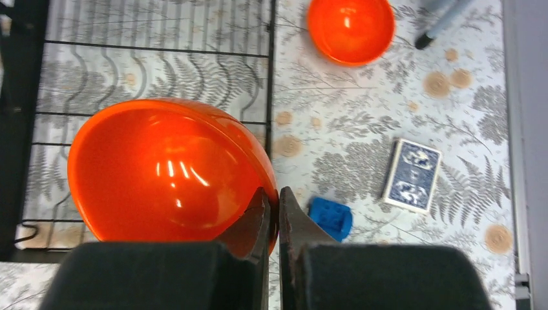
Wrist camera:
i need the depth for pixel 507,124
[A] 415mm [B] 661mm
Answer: A
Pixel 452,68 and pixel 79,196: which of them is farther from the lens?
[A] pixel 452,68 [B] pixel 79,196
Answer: A
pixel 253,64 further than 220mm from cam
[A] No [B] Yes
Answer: B
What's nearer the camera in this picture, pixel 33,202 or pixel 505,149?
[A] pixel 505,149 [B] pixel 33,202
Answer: B
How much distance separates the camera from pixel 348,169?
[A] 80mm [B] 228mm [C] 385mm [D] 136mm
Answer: C
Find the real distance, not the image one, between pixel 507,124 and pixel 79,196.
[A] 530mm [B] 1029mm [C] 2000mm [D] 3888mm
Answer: A
